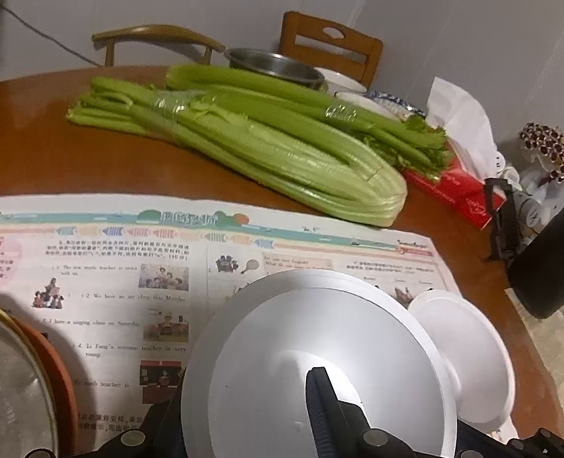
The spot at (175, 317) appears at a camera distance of 19.2 centimeters.
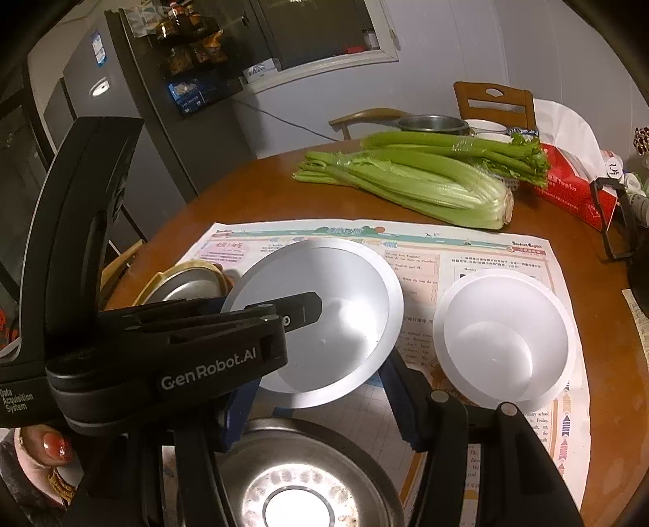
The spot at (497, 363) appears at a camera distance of 15.2 centimeters.
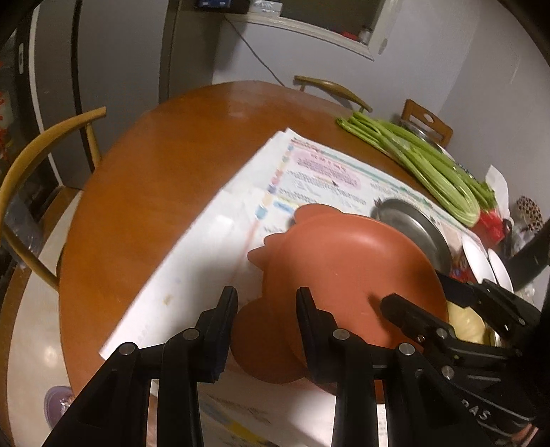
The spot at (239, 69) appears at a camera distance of 108.8 centimeters.
